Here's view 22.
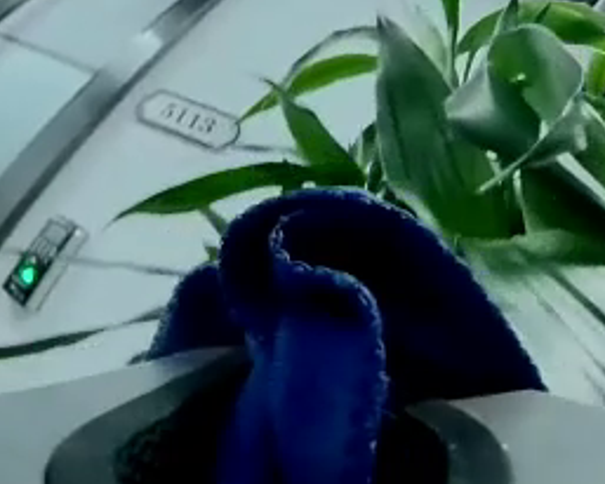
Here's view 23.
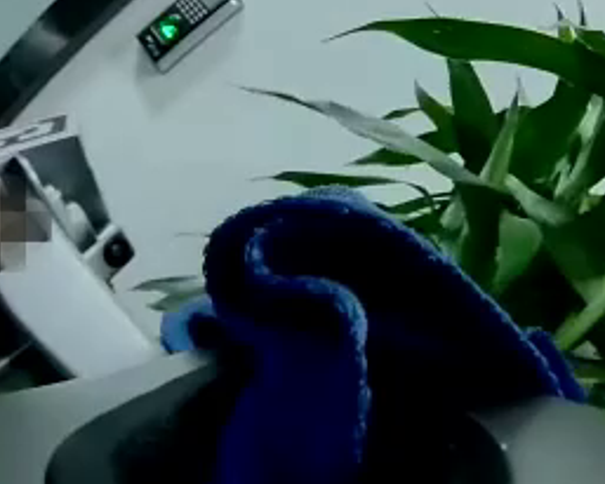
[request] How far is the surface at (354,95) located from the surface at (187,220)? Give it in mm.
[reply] 361 mm
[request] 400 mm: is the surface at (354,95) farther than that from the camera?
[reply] yep
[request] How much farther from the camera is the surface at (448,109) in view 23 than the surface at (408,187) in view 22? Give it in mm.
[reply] 88 mm
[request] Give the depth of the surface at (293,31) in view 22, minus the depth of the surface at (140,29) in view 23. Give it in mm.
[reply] 391 mm
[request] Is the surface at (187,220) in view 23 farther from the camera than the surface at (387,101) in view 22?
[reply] yep
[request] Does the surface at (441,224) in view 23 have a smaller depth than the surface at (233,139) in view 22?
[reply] yep
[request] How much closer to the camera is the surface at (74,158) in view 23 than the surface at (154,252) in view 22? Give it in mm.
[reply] 512 mm
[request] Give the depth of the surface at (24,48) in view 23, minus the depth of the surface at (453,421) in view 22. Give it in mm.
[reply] 483 mm
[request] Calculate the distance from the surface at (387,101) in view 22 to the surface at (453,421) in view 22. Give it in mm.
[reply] 173 mm
